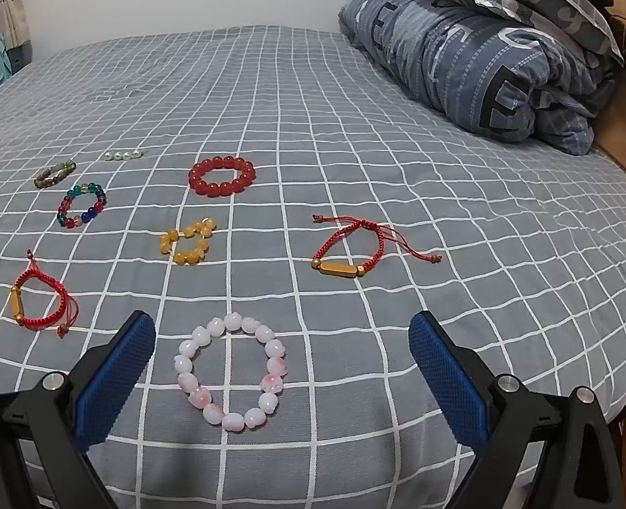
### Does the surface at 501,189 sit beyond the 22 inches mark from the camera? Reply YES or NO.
NO

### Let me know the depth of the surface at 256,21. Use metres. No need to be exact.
0.98 metres

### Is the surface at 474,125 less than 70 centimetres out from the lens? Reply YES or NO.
YES

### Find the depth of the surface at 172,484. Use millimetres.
126 millimetres

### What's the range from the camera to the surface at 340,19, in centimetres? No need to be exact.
101 centimetres

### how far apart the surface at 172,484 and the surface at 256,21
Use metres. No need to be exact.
1.35 metres

